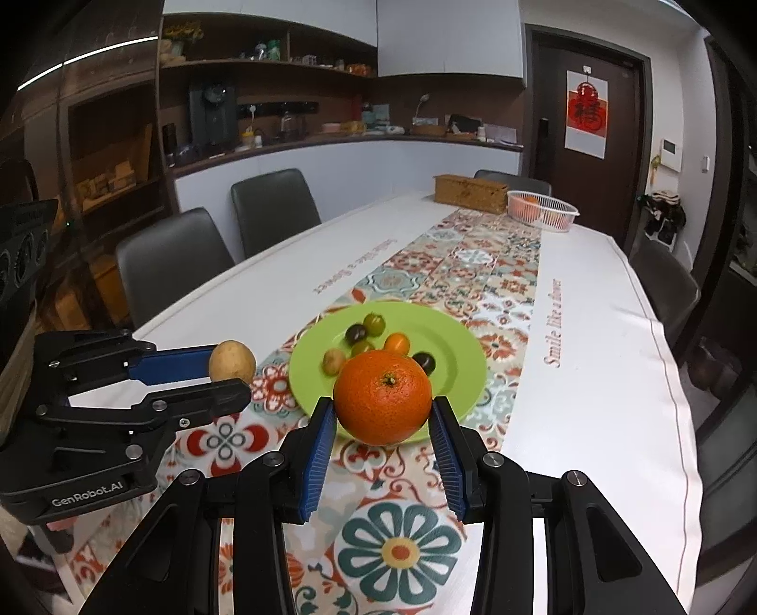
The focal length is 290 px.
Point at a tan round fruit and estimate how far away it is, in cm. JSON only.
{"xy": [232, 359], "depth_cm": 13.3}
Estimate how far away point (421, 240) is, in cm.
66.8
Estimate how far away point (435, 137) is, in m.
1.687
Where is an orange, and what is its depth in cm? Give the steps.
Pixel: (382, 391)
Opposite edges: (335, 381), (427, 415)
Apparent size = sqrt((427 - 335)^2 + (415 - 381)^2) = 98 px
Physical size ≈ 3.8 cm
Depth = focal length * physical size / apparent size = 290 * 3.8 / 98 = 11.2 cm
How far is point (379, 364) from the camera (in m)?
0.109
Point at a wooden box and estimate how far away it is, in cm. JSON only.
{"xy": [485, 195], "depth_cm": 88.6}
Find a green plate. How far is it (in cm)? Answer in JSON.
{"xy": [458, 376], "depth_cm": 30.7}
